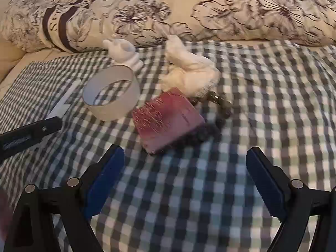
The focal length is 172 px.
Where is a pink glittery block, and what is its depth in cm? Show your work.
Location: (168, 119)
Opposite edges: (138, 135), (190, 103)
Span in pixels = √((190 − 138)² + (135 − 103)²) = 61 px
Real span ≈ 6.7 cm
Distance = focal length × real span ÷ span in pixels = 172 × 6.7 ÷ 61 = 18.9 cm
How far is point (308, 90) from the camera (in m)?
0.181
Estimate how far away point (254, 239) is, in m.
0.100
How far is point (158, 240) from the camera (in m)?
0.111
